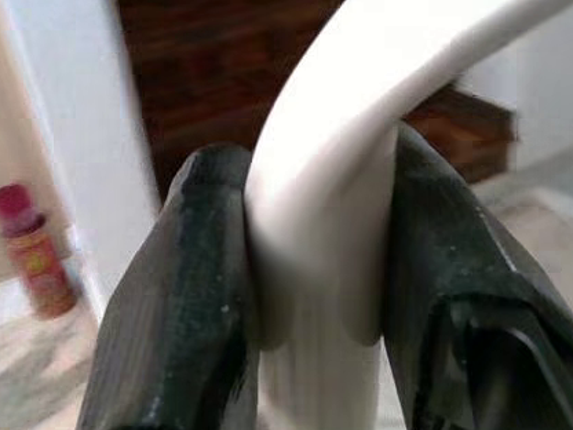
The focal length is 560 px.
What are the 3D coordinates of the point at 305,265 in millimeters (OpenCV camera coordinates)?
(2, 6, 70)

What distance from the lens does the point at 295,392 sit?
8.7 cm

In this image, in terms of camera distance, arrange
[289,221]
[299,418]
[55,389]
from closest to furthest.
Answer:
[289,221]
[299,418]
[55,389]

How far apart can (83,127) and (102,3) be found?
18.6cm

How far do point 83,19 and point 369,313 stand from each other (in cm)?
82.1

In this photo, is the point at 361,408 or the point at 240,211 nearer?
the point at 240,211

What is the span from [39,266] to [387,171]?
119.2 centimetres

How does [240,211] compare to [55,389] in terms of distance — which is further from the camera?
[55,389]

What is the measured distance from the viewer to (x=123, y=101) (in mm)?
838

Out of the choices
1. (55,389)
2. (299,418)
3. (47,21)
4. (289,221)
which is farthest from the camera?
(55,389)

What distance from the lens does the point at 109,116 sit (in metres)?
0.84

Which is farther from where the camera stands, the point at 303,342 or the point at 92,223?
the point at 92,223

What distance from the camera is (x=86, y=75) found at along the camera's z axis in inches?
31.71

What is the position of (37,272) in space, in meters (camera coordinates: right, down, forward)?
(-0.512, 0.118, 1.137)

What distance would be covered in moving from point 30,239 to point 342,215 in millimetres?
1150

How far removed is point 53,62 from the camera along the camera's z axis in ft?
2.58

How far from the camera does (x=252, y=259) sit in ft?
0.24

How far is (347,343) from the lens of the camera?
8.1cm

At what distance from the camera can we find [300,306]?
7.5cm

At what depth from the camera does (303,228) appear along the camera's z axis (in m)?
0.07

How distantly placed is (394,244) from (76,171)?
853 millimetres

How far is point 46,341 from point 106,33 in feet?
2.23

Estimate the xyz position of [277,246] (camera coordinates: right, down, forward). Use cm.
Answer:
(-0.1, 0.4, 6.9)
